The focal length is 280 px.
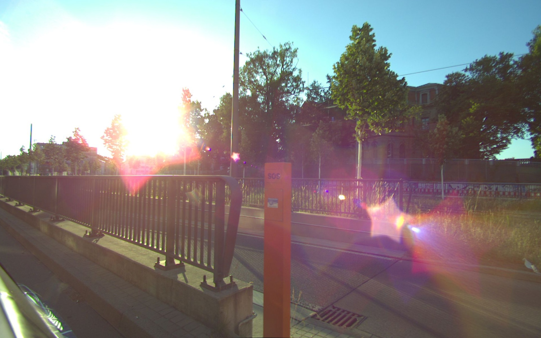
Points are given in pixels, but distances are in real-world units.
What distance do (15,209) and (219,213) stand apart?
21.2 feet

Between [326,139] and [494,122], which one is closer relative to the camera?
[326,139]

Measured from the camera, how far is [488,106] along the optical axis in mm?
36199

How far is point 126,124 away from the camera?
2261cm

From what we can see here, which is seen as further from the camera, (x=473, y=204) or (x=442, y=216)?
(x=473, y=204)

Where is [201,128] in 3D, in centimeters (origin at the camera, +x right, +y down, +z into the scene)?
(-384, -226, 1652)

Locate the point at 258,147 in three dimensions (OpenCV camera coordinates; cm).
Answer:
(-130, -328, 4583)

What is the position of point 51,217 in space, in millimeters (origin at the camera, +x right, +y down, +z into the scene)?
(-5323, 1189, 6973)

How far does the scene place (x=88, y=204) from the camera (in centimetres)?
496

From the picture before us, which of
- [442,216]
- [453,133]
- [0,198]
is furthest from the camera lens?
[453,133]

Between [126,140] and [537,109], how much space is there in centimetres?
5479

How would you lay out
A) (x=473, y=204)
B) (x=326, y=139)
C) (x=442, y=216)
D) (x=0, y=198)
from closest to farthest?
1. (x=442, y=216)
2. (x=0, y=198)
3. (x=473, y=204)
4. (x=326, y=139)

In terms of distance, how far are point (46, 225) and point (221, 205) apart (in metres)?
5.44

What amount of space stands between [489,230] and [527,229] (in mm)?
799

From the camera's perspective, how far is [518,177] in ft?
93.1

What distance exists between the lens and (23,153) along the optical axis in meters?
48.4

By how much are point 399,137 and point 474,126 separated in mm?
18643

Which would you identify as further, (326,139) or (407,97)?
(326,139)

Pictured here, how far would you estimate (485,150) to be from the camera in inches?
1441

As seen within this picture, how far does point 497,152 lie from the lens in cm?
3594

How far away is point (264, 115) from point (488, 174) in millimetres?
28829

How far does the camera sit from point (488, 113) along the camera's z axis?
36.7 meters

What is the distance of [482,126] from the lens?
36765 mm
